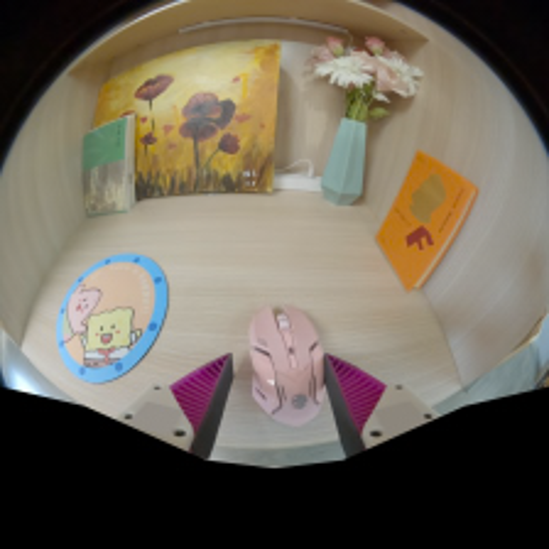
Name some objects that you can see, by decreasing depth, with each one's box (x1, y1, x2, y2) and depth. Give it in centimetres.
- white power strip: [272, 174, 321, 191]; 47.6 cm
- teal vase: [321, 118, 368, 206]; 39.3 cm
- orange book: [377, 152, 478, 289]; 22.3 cm
- pink computer mouse: [250, 306, 326, 426]; 17.2 cm

